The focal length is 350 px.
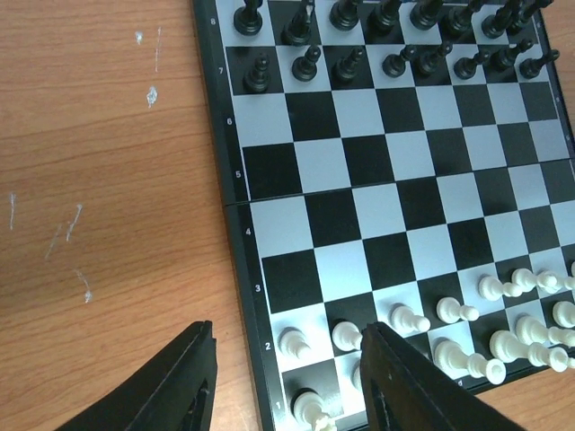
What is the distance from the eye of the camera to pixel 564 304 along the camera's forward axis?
24.2cm

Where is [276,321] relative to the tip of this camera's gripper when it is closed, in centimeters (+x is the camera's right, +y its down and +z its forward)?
(-0.6, 2.3, 9.9)

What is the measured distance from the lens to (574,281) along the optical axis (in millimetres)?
229

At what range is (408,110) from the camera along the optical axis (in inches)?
9.30

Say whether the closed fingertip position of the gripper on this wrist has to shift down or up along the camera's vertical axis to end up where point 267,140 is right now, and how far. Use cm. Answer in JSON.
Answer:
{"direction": "up", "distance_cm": 8.0}

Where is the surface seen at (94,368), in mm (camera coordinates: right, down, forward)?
(-99, 80, 182)

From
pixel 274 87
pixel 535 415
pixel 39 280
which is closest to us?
pixel 39 280

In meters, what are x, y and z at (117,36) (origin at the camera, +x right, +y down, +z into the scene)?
(-0.101, -0.109, 0.210)

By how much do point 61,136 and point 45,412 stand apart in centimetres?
14.5

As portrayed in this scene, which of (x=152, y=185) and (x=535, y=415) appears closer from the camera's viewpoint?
(x=152, y=185)

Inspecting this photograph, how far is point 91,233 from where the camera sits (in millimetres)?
191

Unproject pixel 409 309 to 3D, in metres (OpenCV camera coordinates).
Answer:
(0.075, 0.056, 0.209)

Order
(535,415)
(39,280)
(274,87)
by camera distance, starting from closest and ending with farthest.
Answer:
(39,280)
(274,87)
(535,415)

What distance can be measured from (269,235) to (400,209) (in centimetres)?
8.7

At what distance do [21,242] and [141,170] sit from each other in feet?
0.235

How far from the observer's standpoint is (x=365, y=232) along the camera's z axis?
8.47 inches

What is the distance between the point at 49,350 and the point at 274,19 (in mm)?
228

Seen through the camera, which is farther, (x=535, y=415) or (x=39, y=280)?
(x=535, y=415)

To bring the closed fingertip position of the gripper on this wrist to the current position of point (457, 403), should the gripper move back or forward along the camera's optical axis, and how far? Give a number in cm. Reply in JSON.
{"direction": "back", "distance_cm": 4.0}

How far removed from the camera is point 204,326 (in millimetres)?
89

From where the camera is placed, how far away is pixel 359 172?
22.0 centimetres

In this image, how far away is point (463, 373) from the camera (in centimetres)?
21.2

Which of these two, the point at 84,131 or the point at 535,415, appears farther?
the point at 535,415

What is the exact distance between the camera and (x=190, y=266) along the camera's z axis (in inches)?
7.96

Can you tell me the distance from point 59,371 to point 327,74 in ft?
0.745

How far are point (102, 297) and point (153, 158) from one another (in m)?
0.082

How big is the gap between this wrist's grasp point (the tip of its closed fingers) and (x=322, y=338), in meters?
0.111
